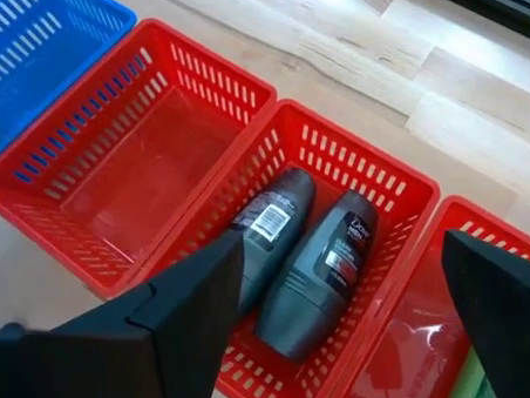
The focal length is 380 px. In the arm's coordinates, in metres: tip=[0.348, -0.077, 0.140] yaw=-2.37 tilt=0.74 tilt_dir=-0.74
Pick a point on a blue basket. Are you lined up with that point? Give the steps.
Blue basket: pixel (25, 60)
Going straight down, the gripper lands at: (344, 296)
Gap right in the picture ≈ -0.251 m
Gap up in the picture ≈ 0.181 m
Picture right, in the arm's axes = (cos(yaw), sin(yaw)) = (cos(-2.37), sin(-2.37)) = (-0.717, -0.697)
Picture up, in the arm's axes = (-sin(yaw), cos(yaw)) = (0.697, -0.717)
Move = gap right · picture right + gap up · picture up = -0.251 · (-0.717, -0.697) + 0.181 · (0.697, -0.717) = (0.306, 0.045) m
Target = tip + move = (0.348, -0.077) + (0.306, 0.045) = (0.654, -0.032) m
Distance to move = √(0.306² + 0.045²) = 0.309 m
Lined up (within 0.02 m)? 0.309 ≥ 0.02, so no
